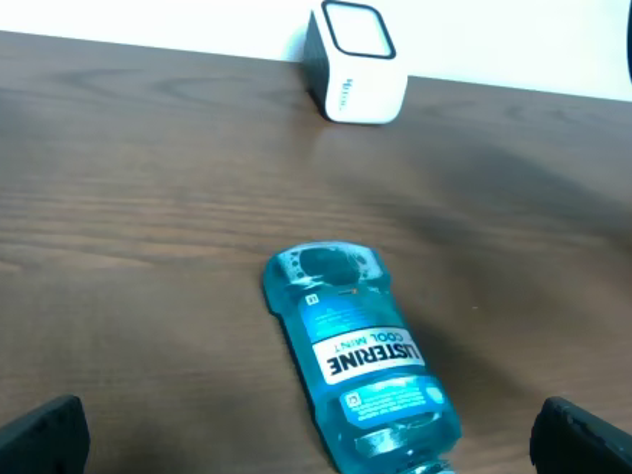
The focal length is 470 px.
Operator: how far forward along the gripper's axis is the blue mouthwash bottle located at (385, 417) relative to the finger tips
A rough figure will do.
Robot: 9 centimeters.
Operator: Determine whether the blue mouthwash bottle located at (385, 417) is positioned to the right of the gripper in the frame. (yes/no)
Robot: Yes.
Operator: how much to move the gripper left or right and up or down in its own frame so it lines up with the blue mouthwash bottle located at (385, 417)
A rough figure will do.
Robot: Right: 4 centimeters, down: 8 centimeters.
